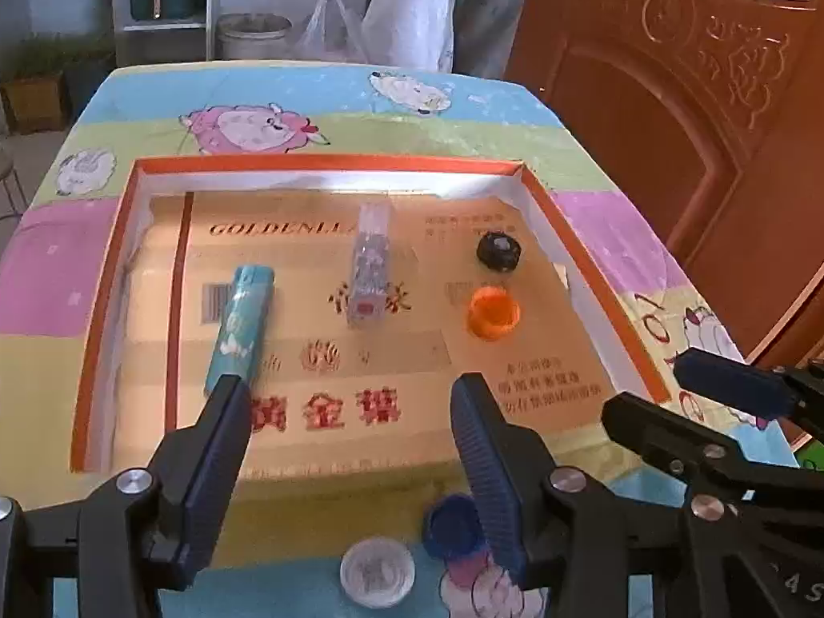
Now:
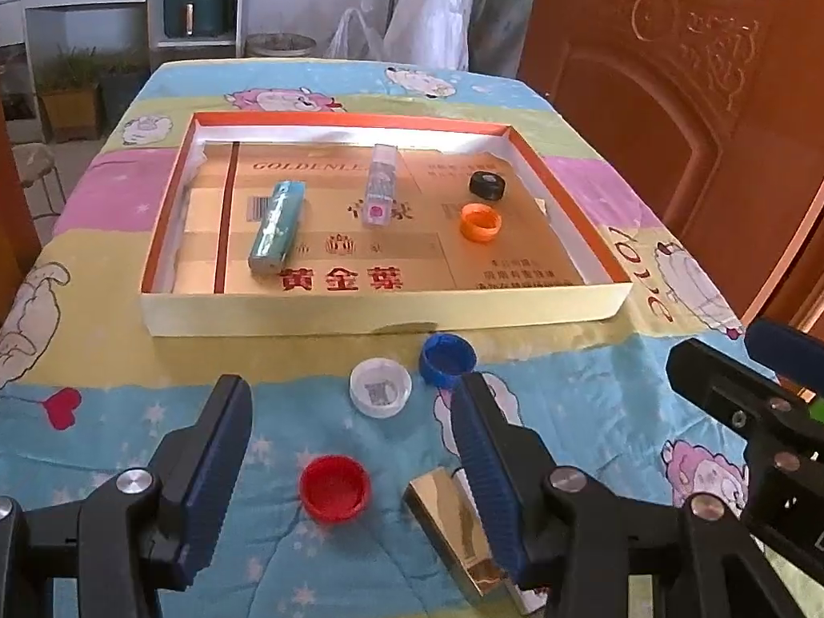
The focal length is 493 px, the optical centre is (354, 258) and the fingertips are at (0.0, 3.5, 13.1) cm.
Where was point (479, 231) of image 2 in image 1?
[492, 328]
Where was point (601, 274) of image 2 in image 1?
[629, 369]
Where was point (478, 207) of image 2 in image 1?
[491, 290]
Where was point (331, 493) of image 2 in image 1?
out of view
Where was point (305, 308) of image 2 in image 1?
[279, 460]
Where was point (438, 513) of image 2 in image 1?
out of view
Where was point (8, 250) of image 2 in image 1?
out of view
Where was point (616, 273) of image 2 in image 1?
[644, 363]
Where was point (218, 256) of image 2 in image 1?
[167, 377]
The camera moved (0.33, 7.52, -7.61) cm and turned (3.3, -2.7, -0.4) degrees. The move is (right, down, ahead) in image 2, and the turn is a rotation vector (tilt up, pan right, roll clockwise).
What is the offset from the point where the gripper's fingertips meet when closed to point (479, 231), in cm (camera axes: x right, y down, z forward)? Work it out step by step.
Match in image 1: (492, 328)
Lens distortion: small
With the camera's turn undone = (492, 328) rotated by (-3.3, 2.7, 0.4) degrees = (518, 360)
Parallax in y = 360 - 231 = 129 px
Pixels from centre = 360 - 258 = 102 px
Depth = (focal length · move down - pixels from centre · move ahead) / parallax = (493 · 7.52 - 102 · (-7.61)) / 129 = (3707.36 - (-776.22)) / 129 = 4483.58 / 129 = 34.8 cm
Right of the camera ≈ 9.0 cm
Down from the camera ≈ -1.9 cm
Offset = (right, down, depth) - fingertips = (9.0, -1.9, 34.8) - (0.0, 3.5, 13.1) = (9.0, -5.4, 21.7) cm
Between the fingers? no
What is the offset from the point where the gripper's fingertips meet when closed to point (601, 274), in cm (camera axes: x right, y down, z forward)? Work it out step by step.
Match in image 1: (629, 369)
Lens distortion: too large to triangulate
Estimated depth ≈ 31.5 cm
Right of the camera ≈ 17.3 cm
Down from the camera ≈ 1.2 cm
Offset = (right, down, depth) - fingertips = (17.3, 1.2, 31.5) - (0.0, 3.5, 13.1) = (17.3, -2.3, 18.4) cm
Between the fingers? no
